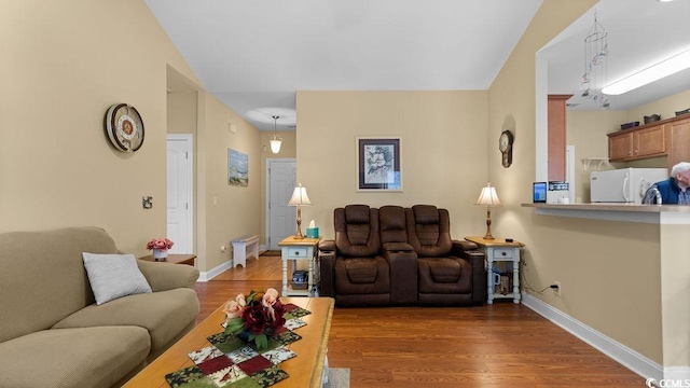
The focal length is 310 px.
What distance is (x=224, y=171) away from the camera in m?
4.94

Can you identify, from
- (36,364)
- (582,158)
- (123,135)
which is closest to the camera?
(36,364)

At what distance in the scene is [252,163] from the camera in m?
6.22

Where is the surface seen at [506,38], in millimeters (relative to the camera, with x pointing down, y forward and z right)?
(-1769, 3514, 1830)

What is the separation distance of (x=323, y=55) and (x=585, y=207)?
10.1 feet

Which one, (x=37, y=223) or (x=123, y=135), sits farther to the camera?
(x=123, y=135)

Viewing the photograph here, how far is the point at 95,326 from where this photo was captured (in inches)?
71.6

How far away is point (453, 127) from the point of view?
432cm

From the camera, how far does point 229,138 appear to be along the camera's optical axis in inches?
201

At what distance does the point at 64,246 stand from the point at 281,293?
2.13m

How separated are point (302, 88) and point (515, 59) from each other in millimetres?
2660

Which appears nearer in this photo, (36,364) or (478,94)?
(36,364)

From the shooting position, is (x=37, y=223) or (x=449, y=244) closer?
(x=37, y=223)

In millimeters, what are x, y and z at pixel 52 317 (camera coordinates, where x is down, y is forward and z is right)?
(733, 1838, -1738)

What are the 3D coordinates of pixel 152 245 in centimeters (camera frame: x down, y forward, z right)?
(48, 287, -179)

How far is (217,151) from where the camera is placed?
4.70 metres

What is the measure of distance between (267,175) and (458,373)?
5.43 meters

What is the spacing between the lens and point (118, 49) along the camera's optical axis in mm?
2797

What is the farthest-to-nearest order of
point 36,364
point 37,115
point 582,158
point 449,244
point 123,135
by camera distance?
point 582,158
point 449,244
point 123,135
point 37,115
point 36,364

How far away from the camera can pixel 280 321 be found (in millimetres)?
1497

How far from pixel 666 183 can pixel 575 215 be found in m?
0.61

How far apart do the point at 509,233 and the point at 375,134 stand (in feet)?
6.98

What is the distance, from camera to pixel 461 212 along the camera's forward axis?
4.30m
